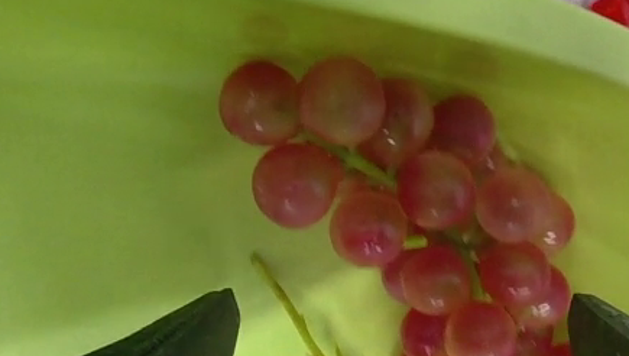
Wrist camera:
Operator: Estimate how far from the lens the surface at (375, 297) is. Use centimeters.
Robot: 18.2 centimetres
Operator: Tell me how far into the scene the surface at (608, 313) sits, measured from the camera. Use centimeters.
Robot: 11.0 centimetres
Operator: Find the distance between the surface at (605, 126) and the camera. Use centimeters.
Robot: 12.9 centimetres
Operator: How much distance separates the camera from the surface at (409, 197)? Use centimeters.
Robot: 14.0 centimetres
